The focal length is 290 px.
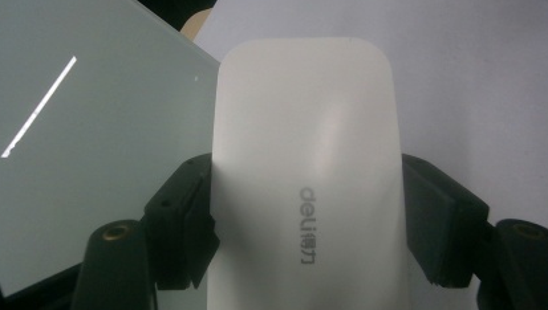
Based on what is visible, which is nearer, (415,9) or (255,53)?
(255,53)

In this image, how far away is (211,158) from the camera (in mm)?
90

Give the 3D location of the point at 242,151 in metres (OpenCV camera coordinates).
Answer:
(-0.009, -0.001, 0.084)

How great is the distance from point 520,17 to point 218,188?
0.773 ft

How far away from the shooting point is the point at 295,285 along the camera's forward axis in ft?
0.248

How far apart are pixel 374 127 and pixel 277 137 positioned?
0.029 metres

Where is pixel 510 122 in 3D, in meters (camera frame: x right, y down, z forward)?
(0.136, -0.019, 0.164)

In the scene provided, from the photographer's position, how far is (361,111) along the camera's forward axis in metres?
0.086

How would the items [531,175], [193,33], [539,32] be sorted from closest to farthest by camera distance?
[531,175], [539,32], [193,33]

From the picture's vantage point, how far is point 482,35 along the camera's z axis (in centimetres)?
20.0

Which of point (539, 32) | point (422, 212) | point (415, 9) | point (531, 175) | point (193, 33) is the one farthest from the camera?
point (193, 33)

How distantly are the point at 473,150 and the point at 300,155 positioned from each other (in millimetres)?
137

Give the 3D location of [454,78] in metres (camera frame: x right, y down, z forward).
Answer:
(0.122, -0.052, 0.194)

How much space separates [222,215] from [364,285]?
43 mm

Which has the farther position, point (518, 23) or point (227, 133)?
point (518, 23)

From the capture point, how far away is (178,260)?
66mm

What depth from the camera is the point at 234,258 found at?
79mm

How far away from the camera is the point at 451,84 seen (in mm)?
193

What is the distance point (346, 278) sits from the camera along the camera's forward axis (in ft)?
0.246

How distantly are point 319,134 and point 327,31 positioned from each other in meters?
0.235

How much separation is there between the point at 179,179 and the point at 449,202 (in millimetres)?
68

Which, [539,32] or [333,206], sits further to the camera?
[539,32]

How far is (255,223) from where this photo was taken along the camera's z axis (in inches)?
3.14
